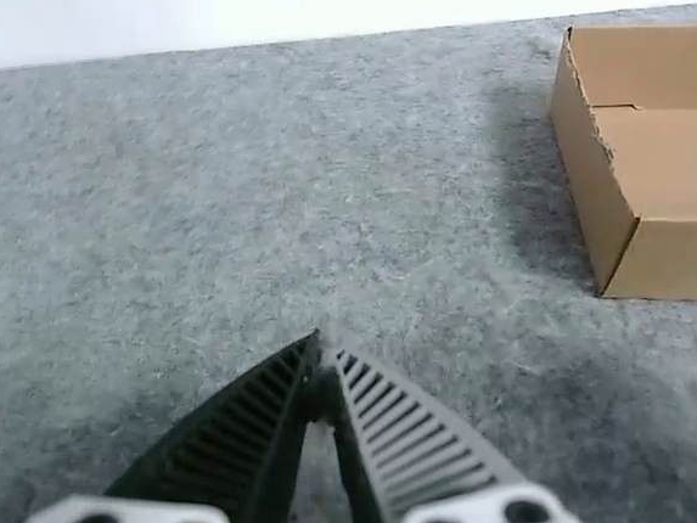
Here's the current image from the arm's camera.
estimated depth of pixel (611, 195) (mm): 230
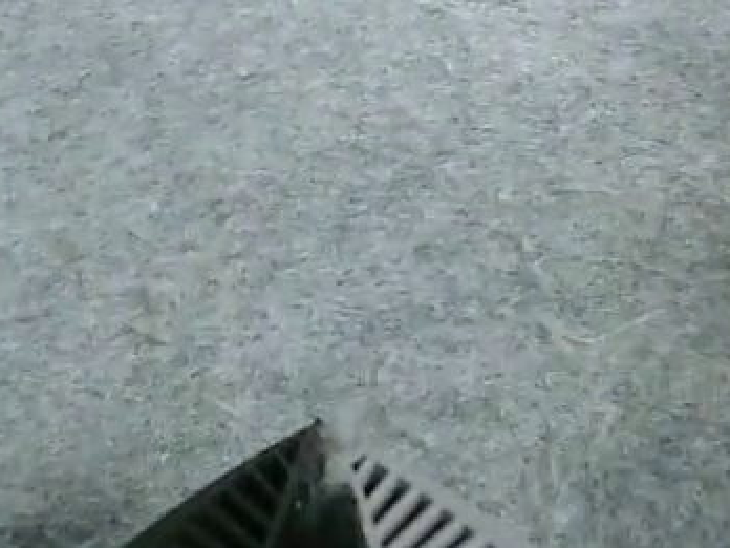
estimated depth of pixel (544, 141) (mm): 316
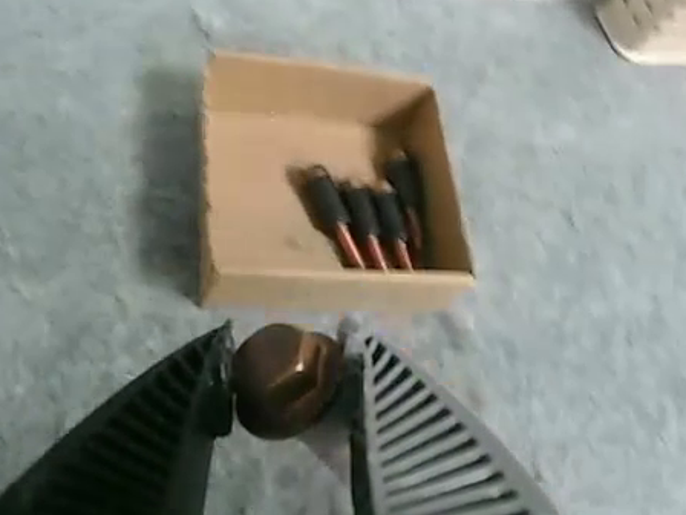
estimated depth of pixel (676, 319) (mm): 511
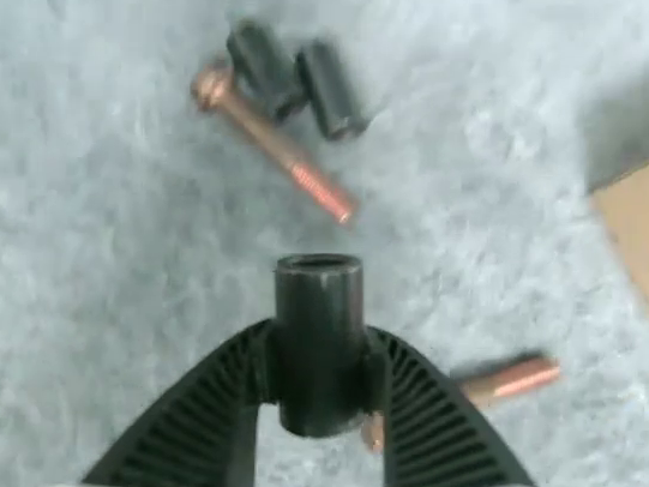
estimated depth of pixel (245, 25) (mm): 204
